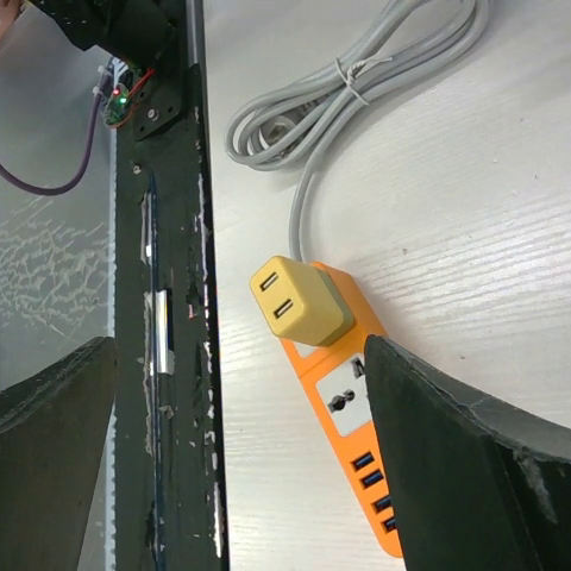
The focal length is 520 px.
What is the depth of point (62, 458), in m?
0.105
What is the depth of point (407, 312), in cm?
29.2
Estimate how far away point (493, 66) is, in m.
0.287
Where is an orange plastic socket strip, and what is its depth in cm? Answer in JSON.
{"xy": [356, 446], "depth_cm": 26.3}
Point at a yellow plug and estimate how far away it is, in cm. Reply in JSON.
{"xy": [307, 314], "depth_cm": 24.9}
